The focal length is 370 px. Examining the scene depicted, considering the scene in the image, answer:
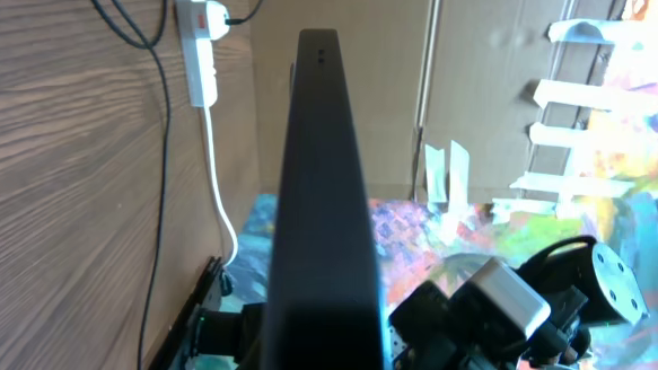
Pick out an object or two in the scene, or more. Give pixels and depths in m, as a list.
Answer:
- phone [324,203]: 0.066 m
- socket [201,40]: 0.529 m

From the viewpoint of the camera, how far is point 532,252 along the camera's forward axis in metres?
1.11

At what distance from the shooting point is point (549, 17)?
831 mm

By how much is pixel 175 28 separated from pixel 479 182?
2.754 ft

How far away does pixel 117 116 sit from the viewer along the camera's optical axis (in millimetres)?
380

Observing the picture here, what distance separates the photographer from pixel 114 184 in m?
0.38

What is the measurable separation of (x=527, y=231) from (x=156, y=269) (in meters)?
1.01

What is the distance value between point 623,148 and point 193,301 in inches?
42.79

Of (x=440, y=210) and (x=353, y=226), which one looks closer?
(x=353, y=226)

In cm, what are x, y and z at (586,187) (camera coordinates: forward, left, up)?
(100.8, -70.4, -0.8)

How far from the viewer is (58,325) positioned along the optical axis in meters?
0.31

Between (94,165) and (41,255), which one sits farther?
(94,165)

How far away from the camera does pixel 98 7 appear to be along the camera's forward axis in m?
0.34

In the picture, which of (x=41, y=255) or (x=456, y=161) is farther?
(x=456, y=161)

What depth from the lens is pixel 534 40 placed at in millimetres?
853

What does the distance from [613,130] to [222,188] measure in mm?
969

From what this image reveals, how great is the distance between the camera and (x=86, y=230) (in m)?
0.34

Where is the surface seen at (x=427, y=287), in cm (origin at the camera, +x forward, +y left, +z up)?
(28.0, -7.4, -7.8)
